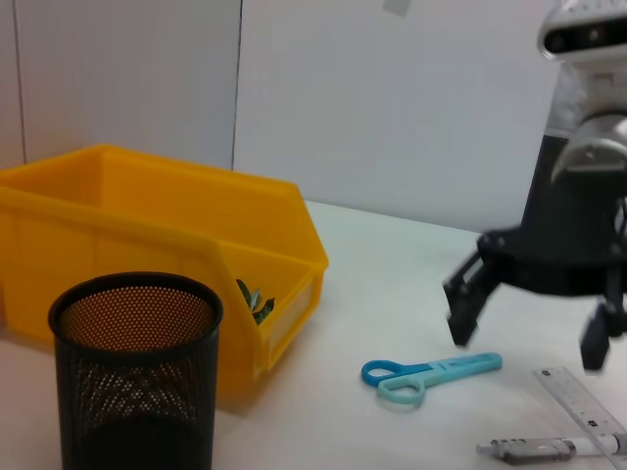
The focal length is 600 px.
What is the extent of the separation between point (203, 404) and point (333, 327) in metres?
0.22

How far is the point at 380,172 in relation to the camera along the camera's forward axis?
79.4cm

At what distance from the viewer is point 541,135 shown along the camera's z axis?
0.74 meters

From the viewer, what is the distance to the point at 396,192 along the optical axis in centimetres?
79.9

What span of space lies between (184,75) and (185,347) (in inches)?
17.79

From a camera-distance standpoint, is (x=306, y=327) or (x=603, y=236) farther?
(x=306, y=327)

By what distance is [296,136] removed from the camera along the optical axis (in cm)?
80.2

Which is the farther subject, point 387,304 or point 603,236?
point 387,304

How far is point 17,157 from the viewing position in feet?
1.44

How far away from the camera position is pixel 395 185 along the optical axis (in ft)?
2.61

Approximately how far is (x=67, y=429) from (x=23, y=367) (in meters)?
0.15

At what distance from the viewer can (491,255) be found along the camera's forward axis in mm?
341

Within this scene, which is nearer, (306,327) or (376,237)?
(306,327)

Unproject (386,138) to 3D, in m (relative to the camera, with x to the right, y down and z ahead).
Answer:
(0.104, -0.129, 0.777)

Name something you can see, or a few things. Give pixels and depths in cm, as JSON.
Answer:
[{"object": "bin", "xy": [158, 246], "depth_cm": 36.7}]

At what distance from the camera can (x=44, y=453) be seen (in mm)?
340

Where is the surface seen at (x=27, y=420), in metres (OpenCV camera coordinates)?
(-0.168, 0.111, 0.364)

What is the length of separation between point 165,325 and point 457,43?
54.1cm
